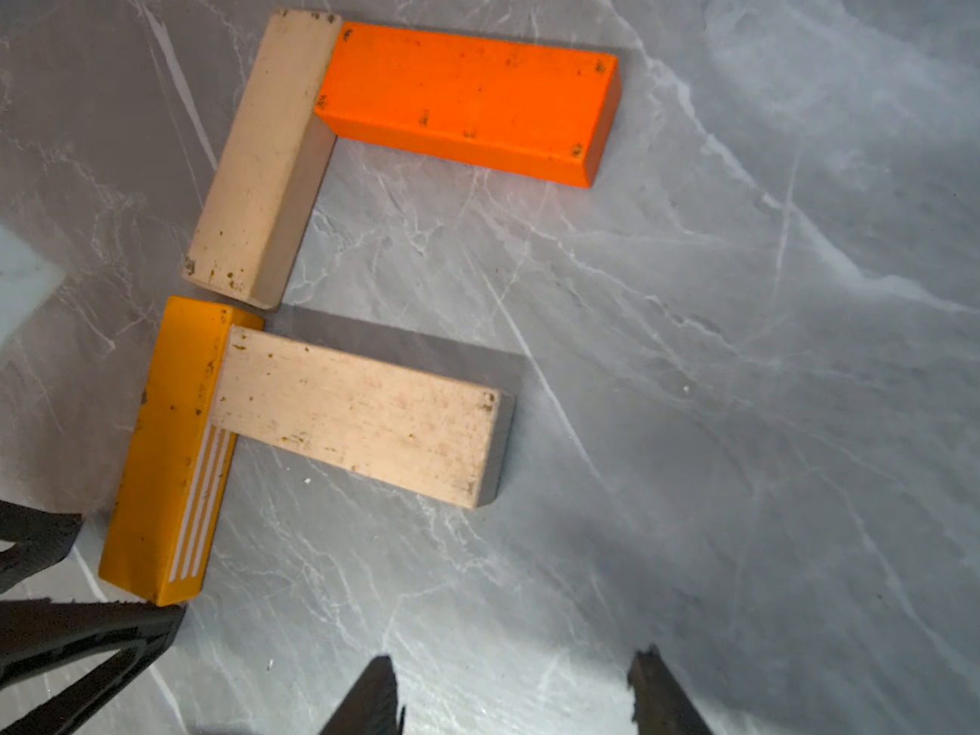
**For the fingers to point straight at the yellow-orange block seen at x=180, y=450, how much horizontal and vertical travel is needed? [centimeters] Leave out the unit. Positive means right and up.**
-10, +0

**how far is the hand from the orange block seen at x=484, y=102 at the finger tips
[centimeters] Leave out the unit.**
13

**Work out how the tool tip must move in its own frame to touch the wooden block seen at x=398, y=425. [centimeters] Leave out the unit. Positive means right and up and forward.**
-3, +2, +6

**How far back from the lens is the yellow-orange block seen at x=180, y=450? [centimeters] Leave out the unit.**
16

